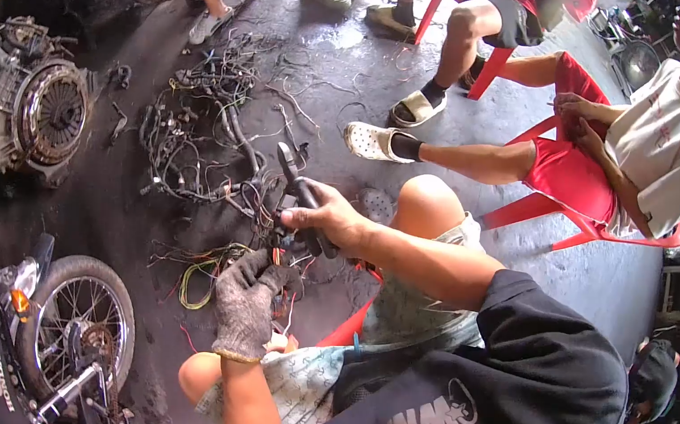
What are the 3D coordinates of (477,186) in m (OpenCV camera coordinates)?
(0.543, -0.100, 0.987)

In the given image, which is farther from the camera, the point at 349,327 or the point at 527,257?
the point at 527,257

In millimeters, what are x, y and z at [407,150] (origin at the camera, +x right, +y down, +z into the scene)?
(221, -198, 862)

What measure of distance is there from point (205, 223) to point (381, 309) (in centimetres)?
72.9

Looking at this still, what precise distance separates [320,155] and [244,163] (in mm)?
270

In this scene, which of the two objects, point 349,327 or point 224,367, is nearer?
point 224,367

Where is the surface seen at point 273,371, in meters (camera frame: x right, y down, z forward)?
(-0.103, 0.260, 0.383)

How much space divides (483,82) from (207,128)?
1.115 metres

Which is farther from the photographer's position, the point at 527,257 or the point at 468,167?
the point at 527,257

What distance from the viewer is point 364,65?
1.051 metres

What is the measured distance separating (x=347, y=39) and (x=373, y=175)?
0.669m

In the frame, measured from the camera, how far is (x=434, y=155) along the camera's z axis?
31.83 inches

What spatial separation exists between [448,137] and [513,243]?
1.654ft

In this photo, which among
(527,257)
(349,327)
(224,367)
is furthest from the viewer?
(527,257)

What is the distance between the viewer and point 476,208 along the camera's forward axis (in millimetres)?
988

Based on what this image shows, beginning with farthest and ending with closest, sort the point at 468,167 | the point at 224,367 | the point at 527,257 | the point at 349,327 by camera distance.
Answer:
the point at 527,257 > the point at 468,167 > the point at 349,327 > the point at 224,367

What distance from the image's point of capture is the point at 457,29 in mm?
575

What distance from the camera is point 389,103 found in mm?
1019

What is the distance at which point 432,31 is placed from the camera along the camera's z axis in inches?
43.21

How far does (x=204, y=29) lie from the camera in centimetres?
100.7

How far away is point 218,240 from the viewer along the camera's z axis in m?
0.901

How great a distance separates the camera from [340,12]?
1133 mm

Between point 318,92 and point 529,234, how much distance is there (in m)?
1.055
